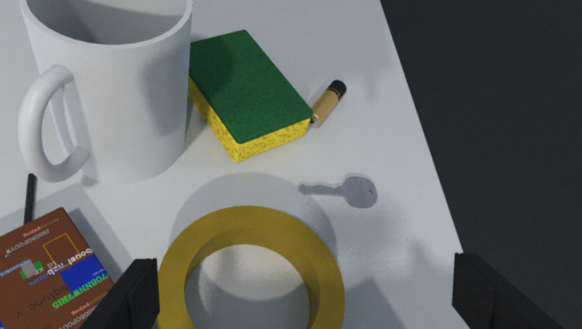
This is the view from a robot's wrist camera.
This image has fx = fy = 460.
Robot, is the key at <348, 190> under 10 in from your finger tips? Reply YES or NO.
YES.
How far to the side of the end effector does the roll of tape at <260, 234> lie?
Left 0.8 in.
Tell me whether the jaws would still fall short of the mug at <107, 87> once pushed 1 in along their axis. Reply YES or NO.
YES.
